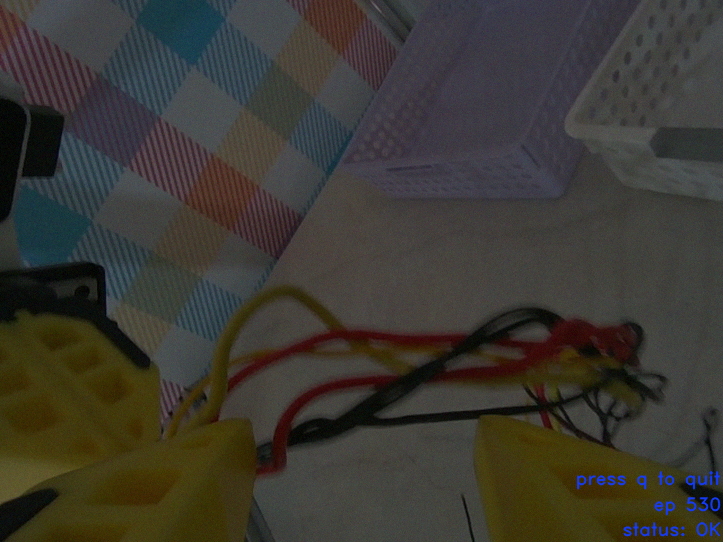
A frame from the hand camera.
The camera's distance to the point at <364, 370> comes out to 44.7 centimeters.
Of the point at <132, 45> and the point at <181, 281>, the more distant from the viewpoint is the point at <181, 281>.
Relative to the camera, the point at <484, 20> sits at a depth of 59.8 centimeters.
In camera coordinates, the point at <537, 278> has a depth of 35.3 centimeters.
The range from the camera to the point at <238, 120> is 68.5 centimeters.
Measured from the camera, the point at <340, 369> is 47.3 centimeters away.
